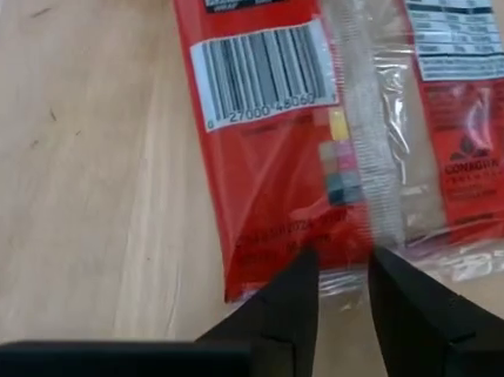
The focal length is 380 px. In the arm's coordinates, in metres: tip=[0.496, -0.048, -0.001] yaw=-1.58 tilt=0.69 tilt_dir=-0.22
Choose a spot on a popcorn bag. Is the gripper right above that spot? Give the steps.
Popcorn bag: pixel (362, 129)
Where the gripper would land: (344, 271)
Gap right in the picture ≈ 0.002 m
Gap up in the picture ≈ 0.038 m
Picture right, in the arm's axes = (cos(yaw), sin(yaw)) = (cos(-1.58), sin(-1.58)) = (-0.009, -1.000)
Picture up, in the arm's axes = (-sin(yaw), cos(yaw)) = (1.000, -0.009)
Move = gap right × picture right + gap up × picture up = 0.002 × (-0.009, -1.000) + 0.038 × (1.000, -0.009) = (0.038, -0.002) m
New position = tip + move = (0.496, -0.048) + (0.038, -0.002) = (0.534, -0.050) m
Distance to move = √(0.038² + (-0.002)²) = 0.038 m
Lined up (within 0.02 m)? 0.038 ≥ 0.02, so no
